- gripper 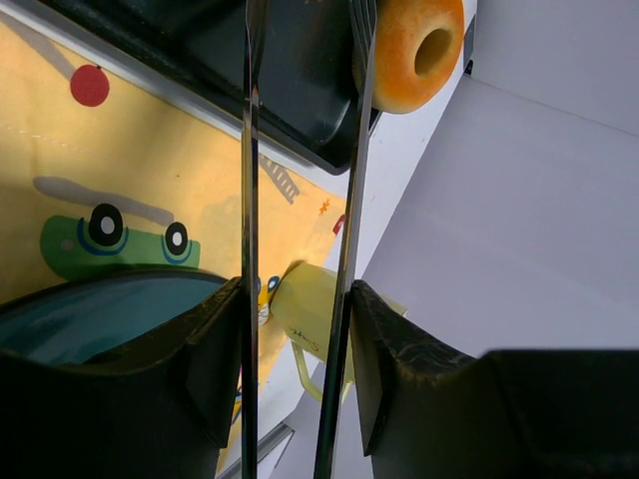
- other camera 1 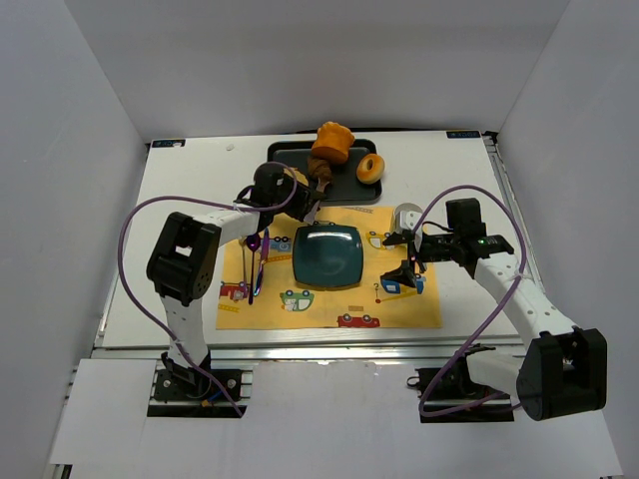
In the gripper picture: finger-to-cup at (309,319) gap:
20 centimeters.
